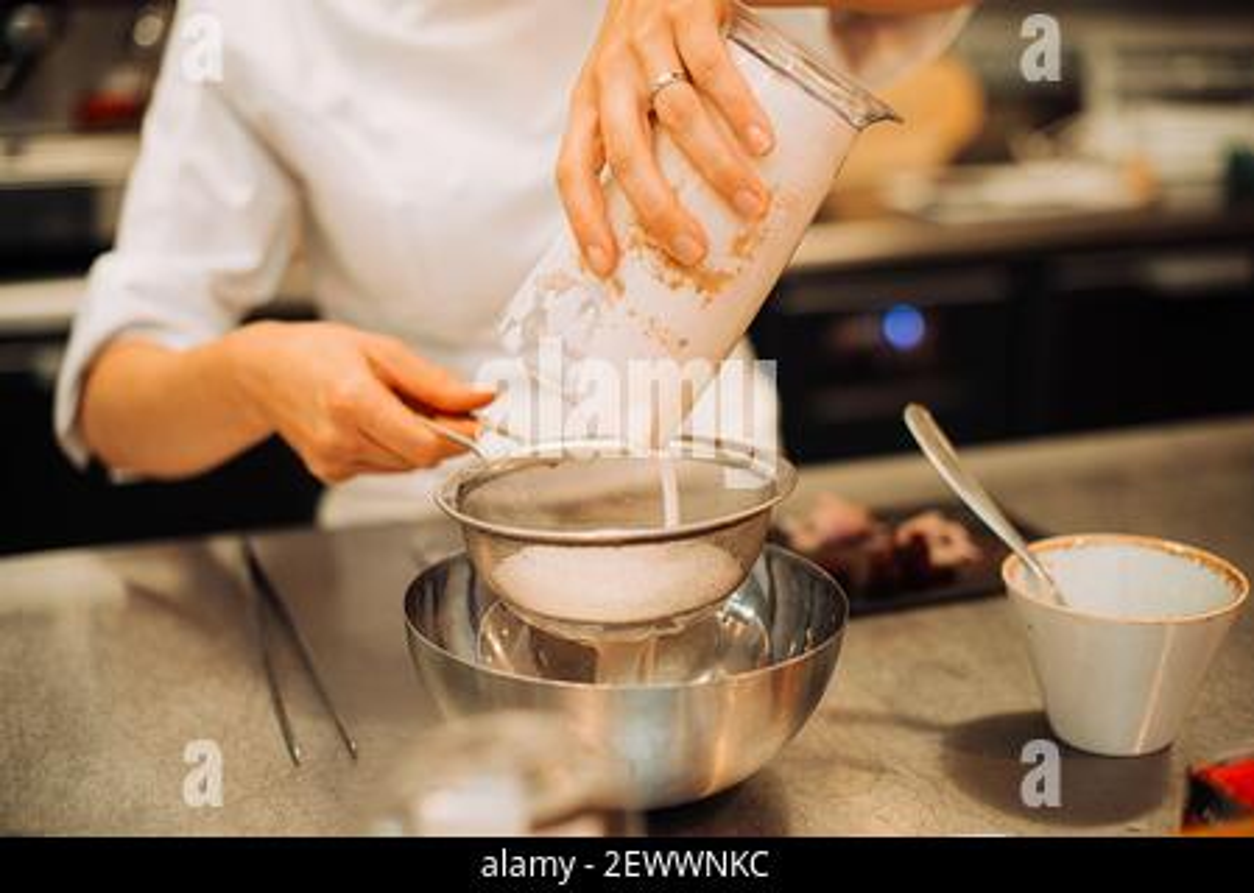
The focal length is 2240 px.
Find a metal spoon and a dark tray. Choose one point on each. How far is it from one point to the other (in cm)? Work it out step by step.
Metal spoon: pixel (973, 492), depth: about 119.1 cm
Dark tray: pixel (950, 587), depth: about 135.1 cm
Gap in the image plane: about 6.2 cm
Depth gap = 135.1 - 119.1 = 16.0 cm
Total distance = sqrt(gap in the image plane^2 + depth gap^2) = sqrt(6.2^2 + 16.0^2) = 17.2 cm
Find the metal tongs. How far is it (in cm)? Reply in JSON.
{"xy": [303, 648], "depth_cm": 130.0}
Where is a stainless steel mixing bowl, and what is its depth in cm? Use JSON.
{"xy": [652, 715], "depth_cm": 104.5}
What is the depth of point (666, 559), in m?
1.103
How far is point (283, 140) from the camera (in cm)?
147.9
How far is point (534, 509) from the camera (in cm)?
120.9
